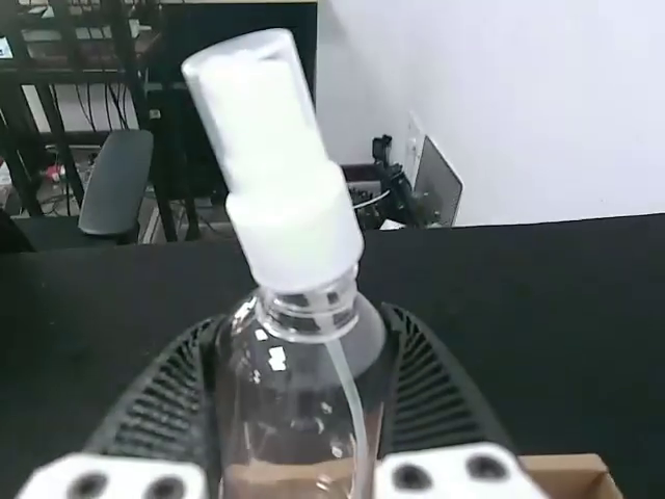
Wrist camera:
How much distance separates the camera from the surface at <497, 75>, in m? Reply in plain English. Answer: In this image, the depth of the surface at <497, 75> is roughly 0.919 m.
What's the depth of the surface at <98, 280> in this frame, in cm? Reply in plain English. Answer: Relative to the camera, the surface at <98, 280> sits at a depth of 34.6 cm.
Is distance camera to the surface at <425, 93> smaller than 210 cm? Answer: Yes
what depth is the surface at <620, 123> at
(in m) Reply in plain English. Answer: Along the camera's viewing axis, the surface at <620, 123> is 0.612 m out.
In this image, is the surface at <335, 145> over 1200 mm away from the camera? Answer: Yes
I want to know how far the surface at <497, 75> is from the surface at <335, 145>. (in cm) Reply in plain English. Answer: The 3D distance between the surface at <497, 75> and the surface at <335, 145> comes to 88.9 cm.
